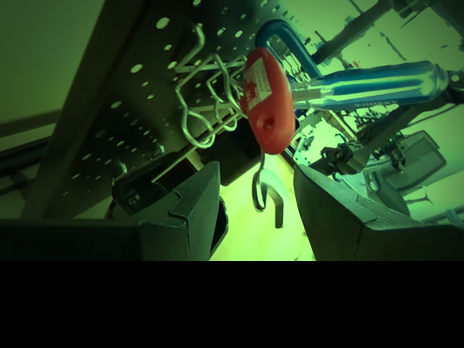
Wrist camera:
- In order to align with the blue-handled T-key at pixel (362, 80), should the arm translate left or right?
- Right.
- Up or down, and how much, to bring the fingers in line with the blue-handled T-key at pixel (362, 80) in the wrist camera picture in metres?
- Up by 0.038 meters.
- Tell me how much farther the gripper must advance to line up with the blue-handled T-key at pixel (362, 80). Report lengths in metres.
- Roughly 0.038 meters.
